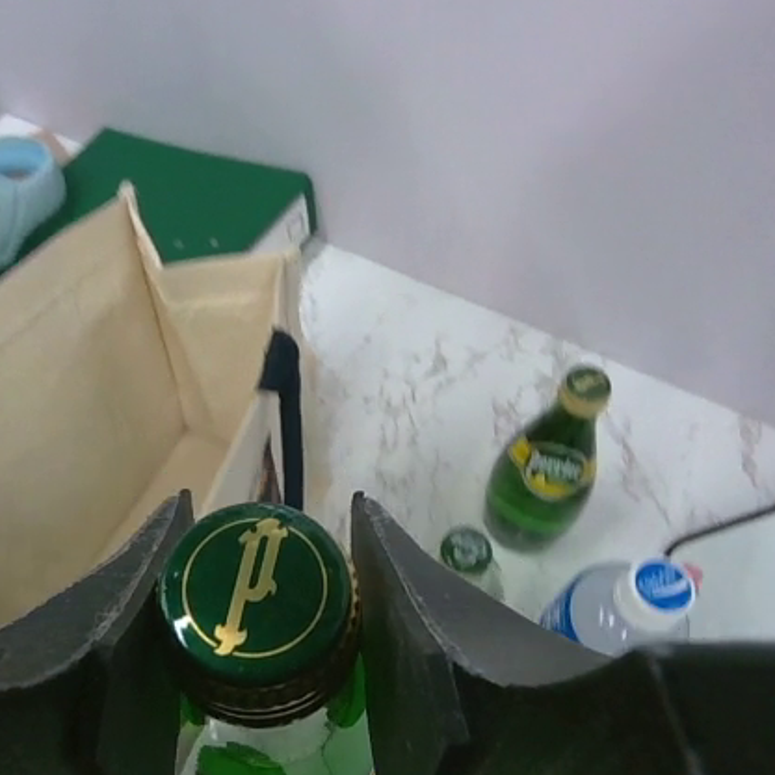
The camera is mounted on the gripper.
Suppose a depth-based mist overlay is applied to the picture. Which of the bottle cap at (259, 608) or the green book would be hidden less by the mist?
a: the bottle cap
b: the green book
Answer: a: the bottle cap
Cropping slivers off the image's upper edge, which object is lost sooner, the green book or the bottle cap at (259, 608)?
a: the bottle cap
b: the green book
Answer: b: the green book
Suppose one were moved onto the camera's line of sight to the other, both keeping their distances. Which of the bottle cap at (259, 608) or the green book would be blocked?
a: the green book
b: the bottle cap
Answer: a: the green book
